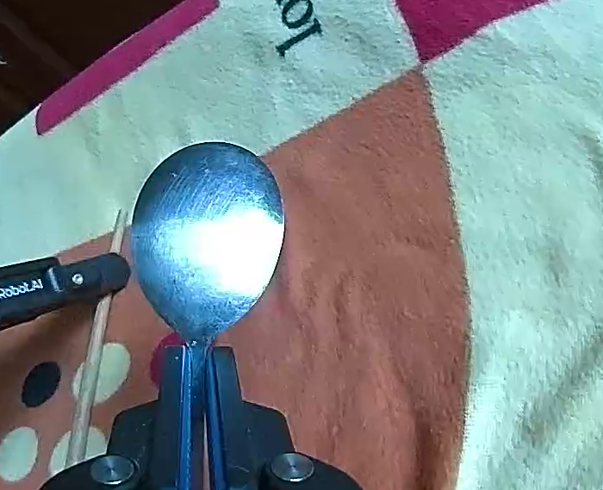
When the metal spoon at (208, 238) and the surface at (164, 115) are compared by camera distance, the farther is the surface at (164, 115).
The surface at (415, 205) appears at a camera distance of 18.7 centimetres.
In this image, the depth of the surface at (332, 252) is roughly 19.7 centimetres.
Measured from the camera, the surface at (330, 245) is 19.9 centimetres away.
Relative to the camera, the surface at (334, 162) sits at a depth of 21.8 centimetres.
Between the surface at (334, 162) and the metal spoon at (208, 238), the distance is 10.6 centimetres.
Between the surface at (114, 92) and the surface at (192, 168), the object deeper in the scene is the surface at (114, 92).
